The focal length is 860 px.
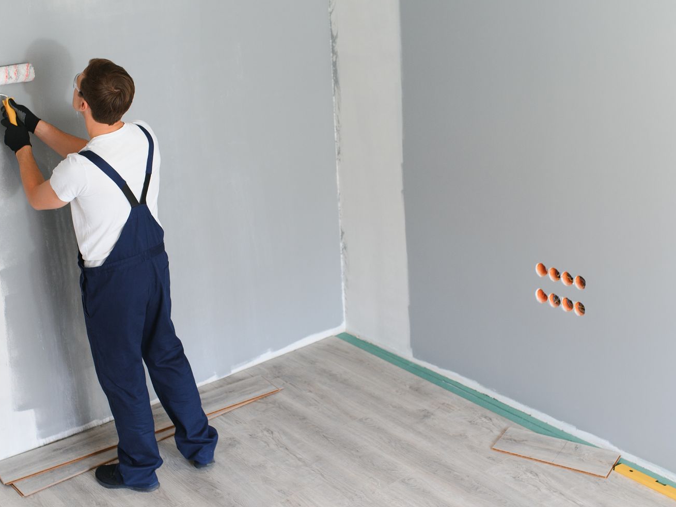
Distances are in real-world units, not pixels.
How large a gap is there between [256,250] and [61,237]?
85cm

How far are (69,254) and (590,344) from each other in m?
1.85

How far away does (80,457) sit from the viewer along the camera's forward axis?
3091mm

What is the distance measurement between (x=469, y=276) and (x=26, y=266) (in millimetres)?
1625

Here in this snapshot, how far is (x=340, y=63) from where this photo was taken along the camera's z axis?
12.1 feet

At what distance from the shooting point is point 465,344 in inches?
135

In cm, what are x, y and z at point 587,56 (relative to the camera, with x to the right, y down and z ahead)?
(77, -61, 266)

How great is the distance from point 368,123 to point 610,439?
5.17 ft

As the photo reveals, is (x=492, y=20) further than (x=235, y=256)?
No

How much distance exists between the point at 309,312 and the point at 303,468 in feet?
3.43

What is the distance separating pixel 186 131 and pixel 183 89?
0.16 m

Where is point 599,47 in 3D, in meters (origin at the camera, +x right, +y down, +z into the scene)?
(0.80, -0.63, 2.62)

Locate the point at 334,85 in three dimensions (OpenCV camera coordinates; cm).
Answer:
(-2, -73, 373)

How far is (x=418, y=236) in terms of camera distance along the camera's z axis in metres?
3.51

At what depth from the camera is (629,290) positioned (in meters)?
2.72

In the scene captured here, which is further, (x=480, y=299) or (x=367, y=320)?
(x=367, y=320)

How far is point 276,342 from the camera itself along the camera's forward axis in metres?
3.80

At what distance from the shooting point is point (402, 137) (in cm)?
345

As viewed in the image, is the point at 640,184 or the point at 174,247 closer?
the point at 640,184

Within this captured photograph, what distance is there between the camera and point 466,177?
126 inches

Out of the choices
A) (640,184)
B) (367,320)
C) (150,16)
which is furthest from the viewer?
(367,320)

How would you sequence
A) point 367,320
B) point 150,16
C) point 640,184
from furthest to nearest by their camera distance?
point 367,320 → point 150,16 → point 640,184

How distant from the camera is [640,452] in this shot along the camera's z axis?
2.84 metres
